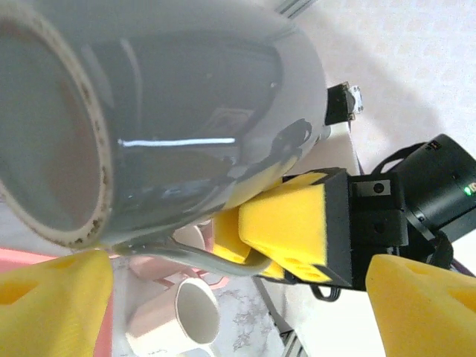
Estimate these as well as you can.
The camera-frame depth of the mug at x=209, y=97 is 60 millimetres.
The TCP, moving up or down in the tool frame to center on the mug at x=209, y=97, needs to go 57 millimetres up.
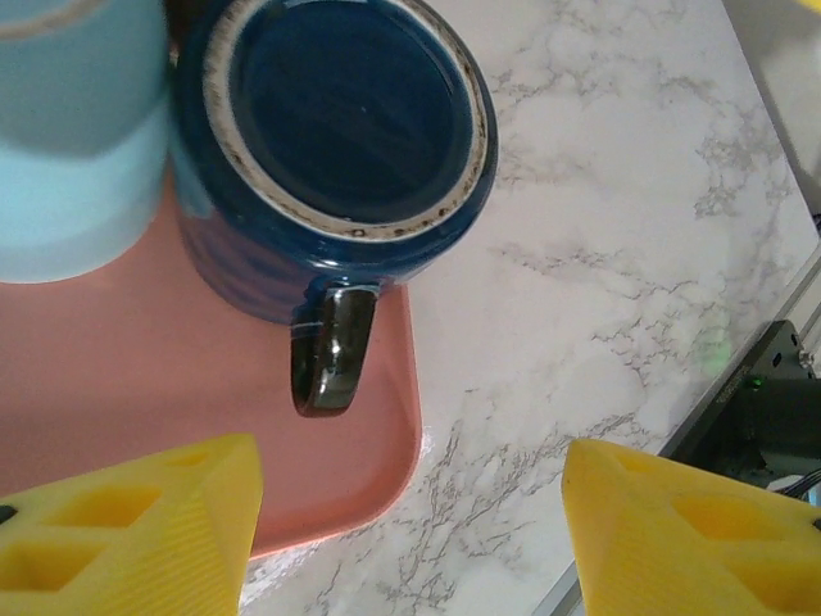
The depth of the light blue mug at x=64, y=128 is 93 millimetres.
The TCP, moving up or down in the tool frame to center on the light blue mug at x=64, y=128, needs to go 56 millimetres up.
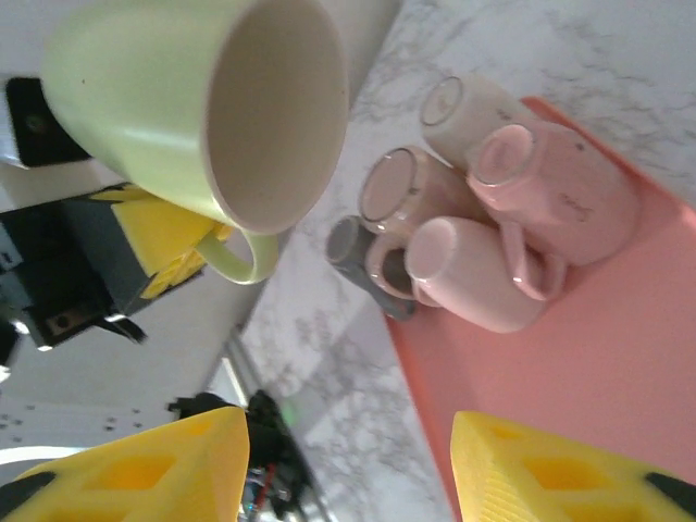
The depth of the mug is 116 millimetres.
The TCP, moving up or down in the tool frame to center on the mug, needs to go 62 millimetres up.
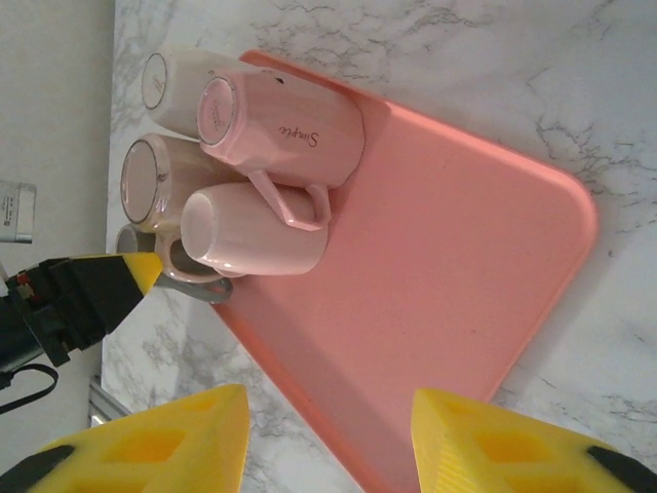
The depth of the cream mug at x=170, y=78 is 319 millimetres.
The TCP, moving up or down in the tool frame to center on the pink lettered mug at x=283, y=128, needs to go 33 millimetres up.
